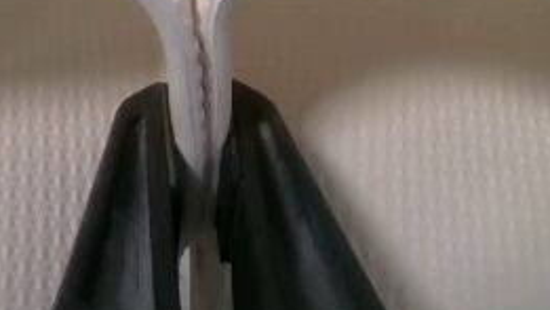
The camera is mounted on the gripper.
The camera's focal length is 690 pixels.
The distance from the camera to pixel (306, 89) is 8 in.
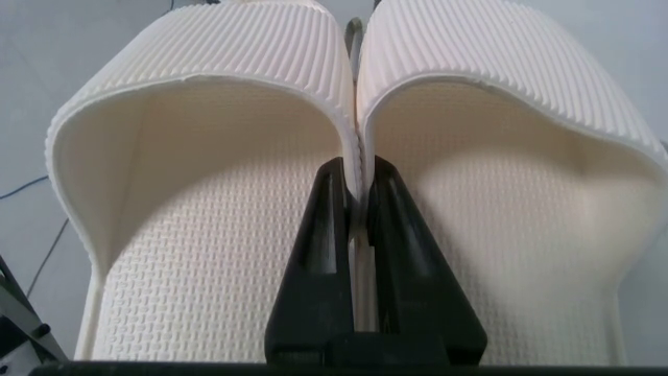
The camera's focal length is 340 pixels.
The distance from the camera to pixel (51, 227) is 47 in.
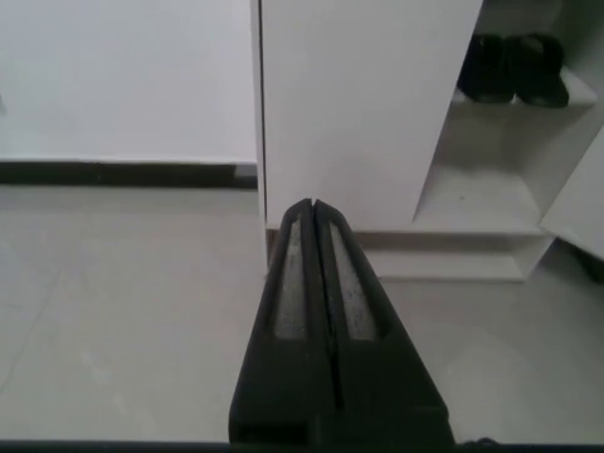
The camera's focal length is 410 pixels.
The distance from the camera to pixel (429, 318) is 33 in.
